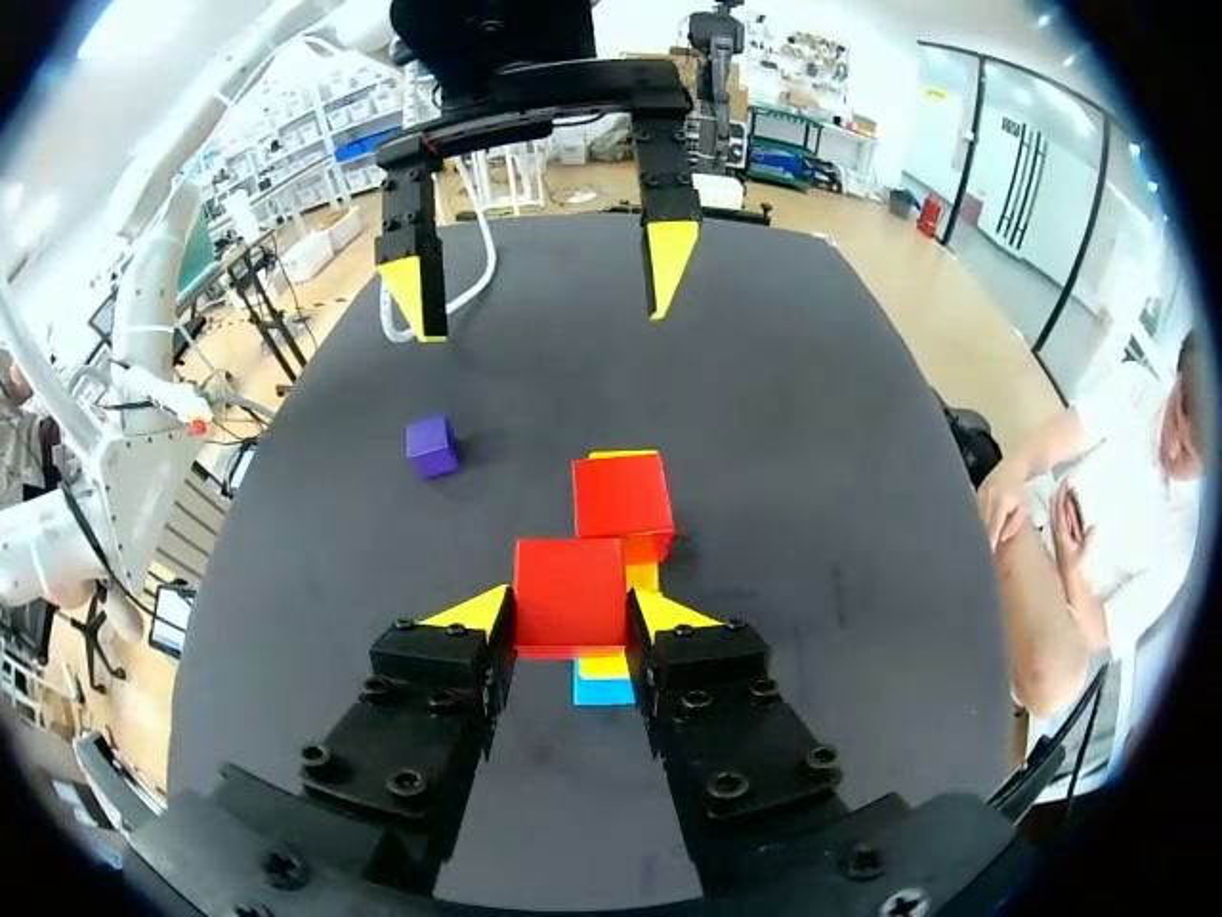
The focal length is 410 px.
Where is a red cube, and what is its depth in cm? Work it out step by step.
Pixel: (621, 497)
Endpoints: (576, 514), (669, 506)
Size in the image = sqrt((669 - 576)^2 + (514 - 506)^2) = 93 px
Real size ≈ 2.9 cm
Distance from the camera = focal length * real size / size in the image = 410 * 2.9 / 93 = 12.8 cm
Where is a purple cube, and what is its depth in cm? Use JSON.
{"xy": [430, 444], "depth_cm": 25.8}
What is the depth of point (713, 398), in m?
0.31
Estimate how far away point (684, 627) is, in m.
0.08
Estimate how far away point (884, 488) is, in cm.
24.7
